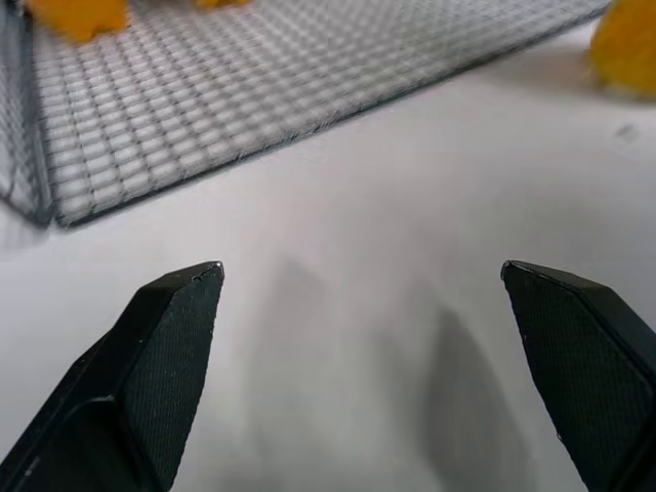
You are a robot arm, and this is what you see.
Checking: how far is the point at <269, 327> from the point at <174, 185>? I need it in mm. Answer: 80 millimetres
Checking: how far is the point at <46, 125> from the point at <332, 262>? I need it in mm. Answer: 164 millimetres
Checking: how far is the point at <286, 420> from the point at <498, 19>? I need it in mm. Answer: 250 millimetres
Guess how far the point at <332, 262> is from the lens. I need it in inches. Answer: 5.3 inches
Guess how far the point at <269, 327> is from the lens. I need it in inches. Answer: 4.7 inches
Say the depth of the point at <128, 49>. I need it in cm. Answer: 24.4 centimetres
